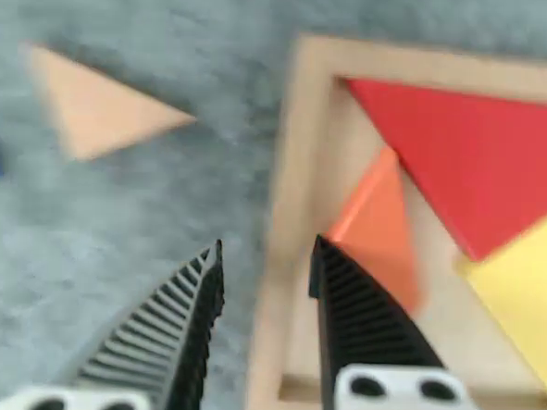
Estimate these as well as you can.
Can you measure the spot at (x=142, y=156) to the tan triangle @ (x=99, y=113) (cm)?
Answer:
1.8 centimeters
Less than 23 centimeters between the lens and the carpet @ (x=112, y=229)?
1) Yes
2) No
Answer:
1)
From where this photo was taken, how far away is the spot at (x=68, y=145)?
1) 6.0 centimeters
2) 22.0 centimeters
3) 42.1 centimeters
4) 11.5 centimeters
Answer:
4)
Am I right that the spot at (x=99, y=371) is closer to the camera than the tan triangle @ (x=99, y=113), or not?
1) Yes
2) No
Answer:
1)
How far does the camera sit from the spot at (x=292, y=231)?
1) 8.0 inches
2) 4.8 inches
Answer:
2)
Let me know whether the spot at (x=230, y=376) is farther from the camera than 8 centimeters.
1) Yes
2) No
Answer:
1)
